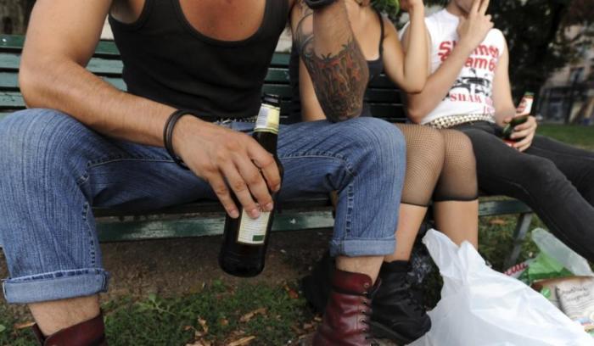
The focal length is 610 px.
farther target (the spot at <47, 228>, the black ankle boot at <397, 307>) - the black ankle boot at <397, 307>
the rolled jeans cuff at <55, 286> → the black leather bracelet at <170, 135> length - 0.9 feet
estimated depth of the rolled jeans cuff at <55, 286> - 3.0 feet
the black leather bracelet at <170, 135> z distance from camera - 3.2 feet
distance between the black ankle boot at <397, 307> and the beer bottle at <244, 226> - 1.3 feet
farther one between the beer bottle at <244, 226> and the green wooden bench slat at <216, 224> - the green wooden bench slat
